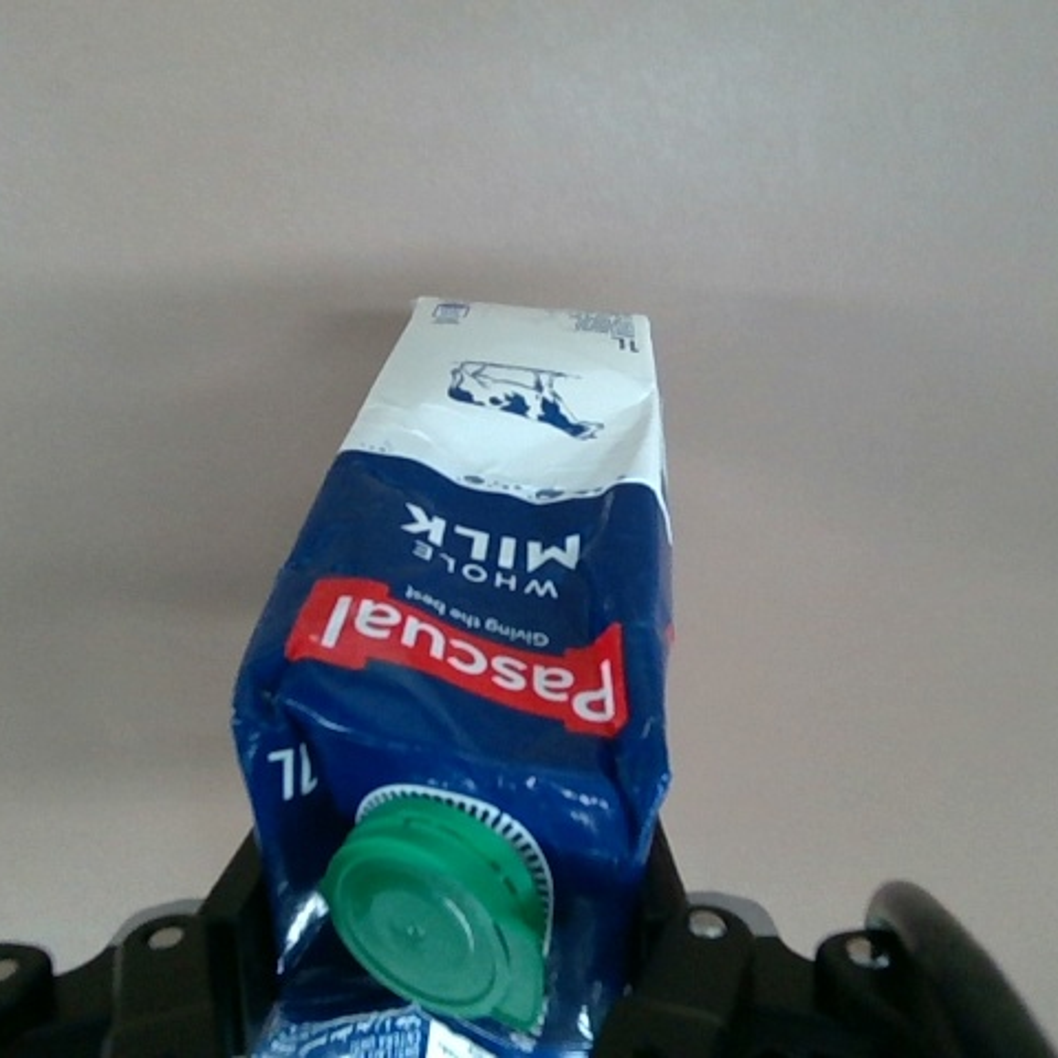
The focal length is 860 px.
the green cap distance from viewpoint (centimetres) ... 11
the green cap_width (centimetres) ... 3
